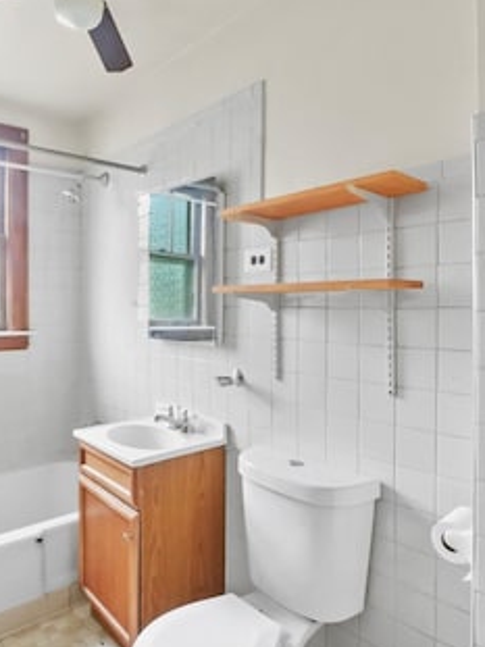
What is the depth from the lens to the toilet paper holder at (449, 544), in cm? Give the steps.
Edge pixels: (465, 505), (465, 582)
Real size parallel to the image plane ~ 18.2 cm
Size in the image = 582 - 505 = 77 px
Focal length ~ 490 px
Depth = focal length * real size / size in the image = 490 * 18.2 / 77 = 115.8 cm
